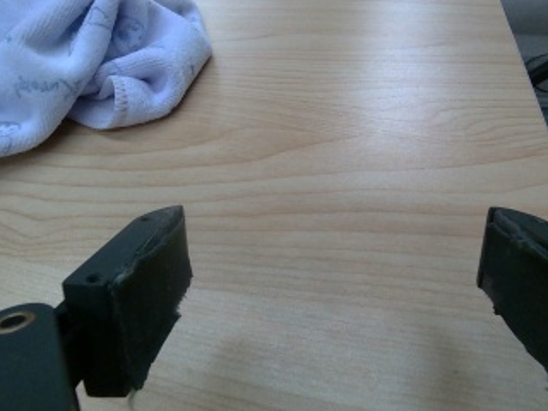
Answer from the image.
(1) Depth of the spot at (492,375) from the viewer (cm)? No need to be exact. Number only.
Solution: 10
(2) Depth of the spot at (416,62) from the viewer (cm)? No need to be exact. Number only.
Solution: 21
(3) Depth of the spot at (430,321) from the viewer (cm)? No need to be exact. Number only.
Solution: 11
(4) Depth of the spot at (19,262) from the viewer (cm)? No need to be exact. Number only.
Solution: 15
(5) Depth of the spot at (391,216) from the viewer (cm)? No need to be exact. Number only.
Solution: 14
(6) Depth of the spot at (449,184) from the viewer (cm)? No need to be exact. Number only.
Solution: 15
